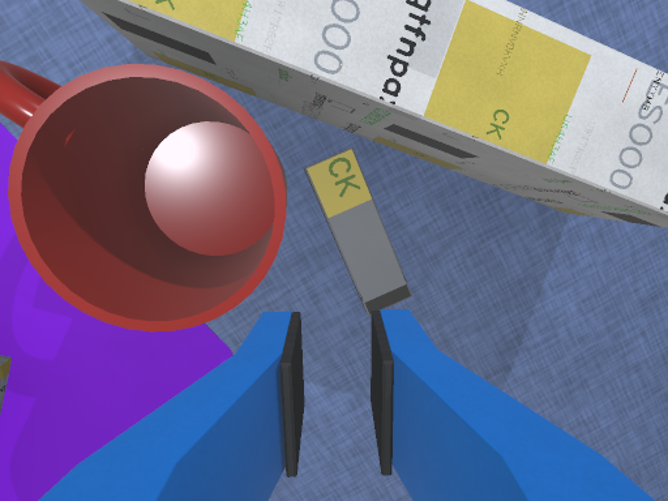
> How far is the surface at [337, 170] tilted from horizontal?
0°.
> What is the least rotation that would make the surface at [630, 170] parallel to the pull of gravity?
90°.
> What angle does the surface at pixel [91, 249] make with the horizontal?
90°.
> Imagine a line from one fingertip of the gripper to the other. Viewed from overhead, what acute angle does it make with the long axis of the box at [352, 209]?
68°.
